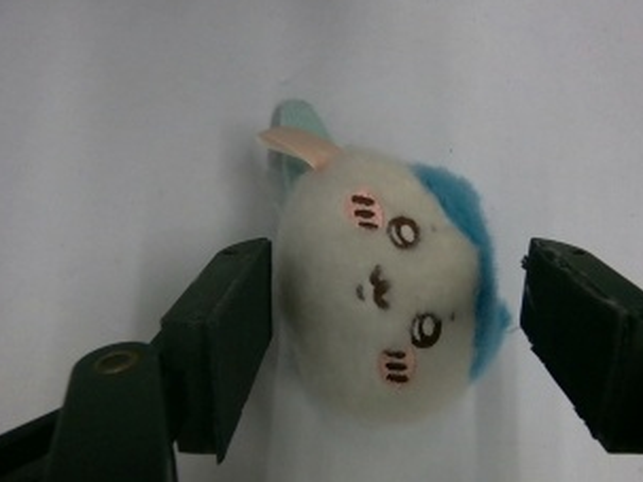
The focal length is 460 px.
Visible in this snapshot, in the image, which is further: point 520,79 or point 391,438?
point 520,79

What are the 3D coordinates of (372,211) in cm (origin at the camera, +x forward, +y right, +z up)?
(9.7, 1.1, 0.6)

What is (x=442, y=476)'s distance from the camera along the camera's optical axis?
0.124 m

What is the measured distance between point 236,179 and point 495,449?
10.6 centimetres

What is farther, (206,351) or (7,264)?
(7,264)

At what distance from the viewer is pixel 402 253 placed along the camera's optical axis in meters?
0.094

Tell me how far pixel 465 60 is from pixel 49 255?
135 mm

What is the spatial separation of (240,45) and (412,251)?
0.077m

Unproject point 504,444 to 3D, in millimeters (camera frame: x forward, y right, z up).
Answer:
(132, 54, -60)

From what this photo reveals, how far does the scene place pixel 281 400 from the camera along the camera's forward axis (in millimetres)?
115

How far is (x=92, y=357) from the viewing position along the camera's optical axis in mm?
65

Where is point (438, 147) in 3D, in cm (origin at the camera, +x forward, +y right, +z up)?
(14.4, 3.7, 3.0)

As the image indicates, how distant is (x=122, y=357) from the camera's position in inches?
2.57

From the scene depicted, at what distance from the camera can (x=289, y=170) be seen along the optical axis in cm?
11.3

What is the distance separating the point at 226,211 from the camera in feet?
0.391

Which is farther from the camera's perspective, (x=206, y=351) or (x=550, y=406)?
(x=550, y=406)

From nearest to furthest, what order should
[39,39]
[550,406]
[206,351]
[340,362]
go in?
[206,351], [340,362], [39,39], [550,406]

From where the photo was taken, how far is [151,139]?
0.382 ft

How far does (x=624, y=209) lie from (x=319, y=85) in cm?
12.4

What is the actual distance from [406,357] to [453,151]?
79mm

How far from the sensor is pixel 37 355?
102mm

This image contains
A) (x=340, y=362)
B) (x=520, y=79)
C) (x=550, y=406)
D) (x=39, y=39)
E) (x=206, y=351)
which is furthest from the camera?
(x=520, y=79)

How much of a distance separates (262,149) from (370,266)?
0.051m
